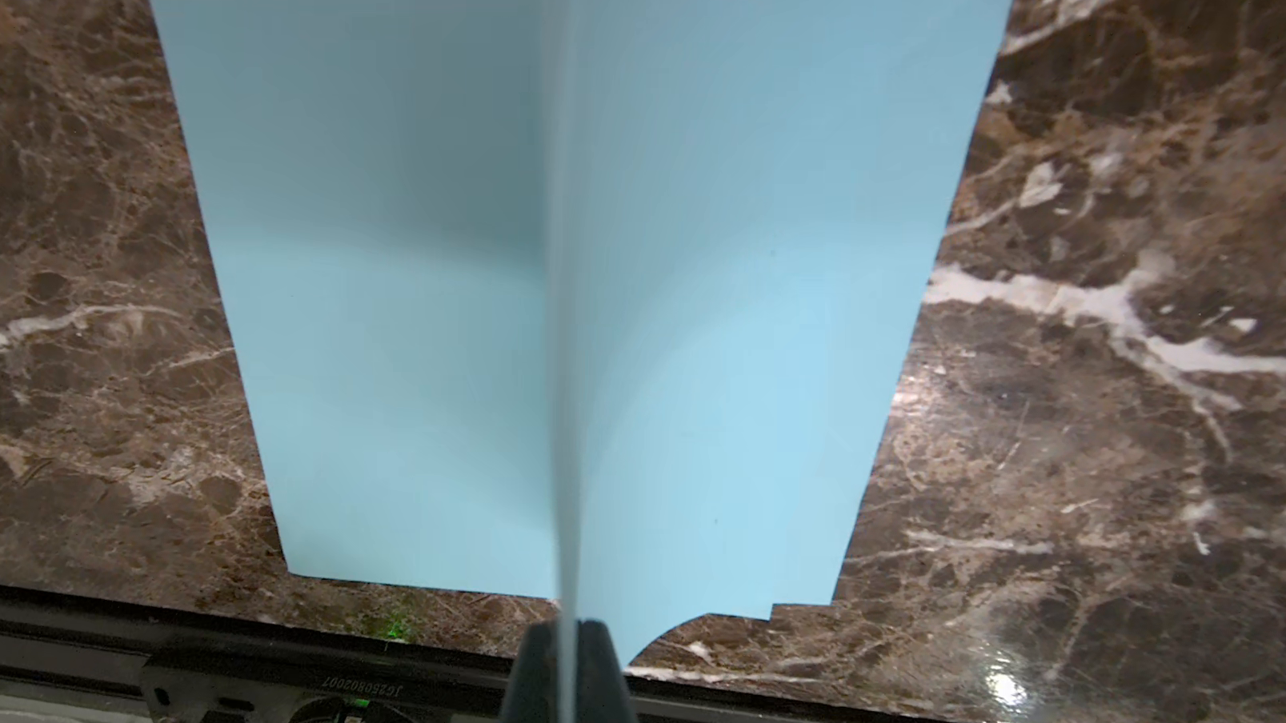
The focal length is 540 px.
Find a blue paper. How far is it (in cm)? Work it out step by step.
Location: (502, 265)
Opposite edges: (192, 166), (913, 323)
Span in pixels = √((913 - 192)² + (323 - 166)²) = 738 px
True span ≈ 21.4 cm
Distance = focal length × true span / span in pixels = 540 × 21.4 / 738 = 15.7 cm
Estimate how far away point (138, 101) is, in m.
0.15
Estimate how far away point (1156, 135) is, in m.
0.13
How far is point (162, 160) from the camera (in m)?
0.16
